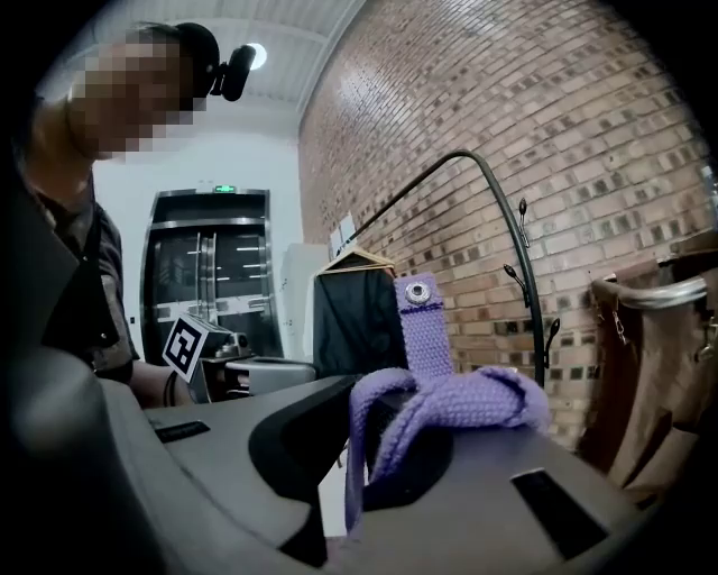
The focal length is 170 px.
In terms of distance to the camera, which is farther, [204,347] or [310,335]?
[310,335]

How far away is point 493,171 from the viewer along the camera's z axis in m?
0.476

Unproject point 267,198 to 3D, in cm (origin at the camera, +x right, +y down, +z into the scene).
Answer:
(-155.5, -153.8, 249.4)

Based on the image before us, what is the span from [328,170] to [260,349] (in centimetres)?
253.9

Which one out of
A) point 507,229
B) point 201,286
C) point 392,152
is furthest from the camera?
point 201,286

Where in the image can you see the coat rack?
(527, 281)

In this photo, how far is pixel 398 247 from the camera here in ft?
3.148

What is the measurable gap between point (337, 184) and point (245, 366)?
1.807 meters

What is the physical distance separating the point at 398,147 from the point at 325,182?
1.189 meters

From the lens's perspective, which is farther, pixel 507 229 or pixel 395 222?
pixel 395 222

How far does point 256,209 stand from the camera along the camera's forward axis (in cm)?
244.0

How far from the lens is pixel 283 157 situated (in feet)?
9.209

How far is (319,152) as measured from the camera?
1950 mm

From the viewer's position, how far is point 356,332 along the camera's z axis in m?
0.886

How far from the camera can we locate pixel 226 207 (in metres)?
2.198

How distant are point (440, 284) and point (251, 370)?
0.789 metres

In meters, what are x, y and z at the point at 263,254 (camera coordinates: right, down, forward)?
(-1.519, -0.540, 2.460)

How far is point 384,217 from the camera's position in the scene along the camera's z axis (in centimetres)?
104.1
